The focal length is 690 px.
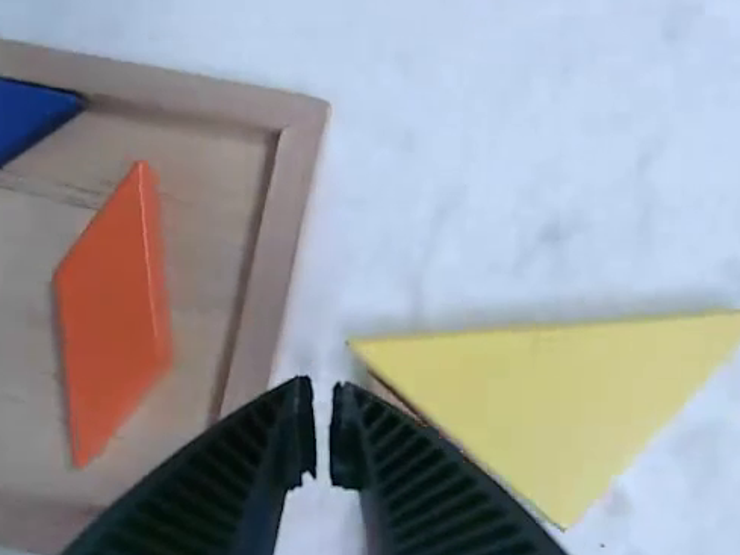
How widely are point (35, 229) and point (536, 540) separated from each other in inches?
6.28

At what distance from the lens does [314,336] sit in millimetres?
182

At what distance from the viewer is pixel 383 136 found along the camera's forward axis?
183 millimetres

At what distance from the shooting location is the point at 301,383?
12.8cm

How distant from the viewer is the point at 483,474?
10.4cm

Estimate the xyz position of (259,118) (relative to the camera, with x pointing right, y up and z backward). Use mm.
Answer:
(-30, 43, -188)

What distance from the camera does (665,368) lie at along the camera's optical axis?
0.170 metres

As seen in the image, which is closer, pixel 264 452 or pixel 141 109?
pixel 264 452

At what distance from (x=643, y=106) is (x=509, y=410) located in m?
0.084

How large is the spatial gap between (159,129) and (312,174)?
0.045 meters

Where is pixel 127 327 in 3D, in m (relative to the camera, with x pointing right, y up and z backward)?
(-0.064, -0.013, -0.179)

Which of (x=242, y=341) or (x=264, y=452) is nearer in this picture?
(x=264, y=452)

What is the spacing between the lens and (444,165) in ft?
0.593

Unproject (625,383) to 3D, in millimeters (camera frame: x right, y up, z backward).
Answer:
(62, -26, -170)

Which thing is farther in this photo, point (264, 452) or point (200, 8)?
point (200, 8)

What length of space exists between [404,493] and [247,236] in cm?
10.4

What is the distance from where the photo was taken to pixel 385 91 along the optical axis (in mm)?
184

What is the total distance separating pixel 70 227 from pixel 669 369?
16.1 cm

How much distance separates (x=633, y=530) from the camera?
0.176 metres

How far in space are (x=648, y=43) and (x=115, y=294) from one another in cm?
15.2

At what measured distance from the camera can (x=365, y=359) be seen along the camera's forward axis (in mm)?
175
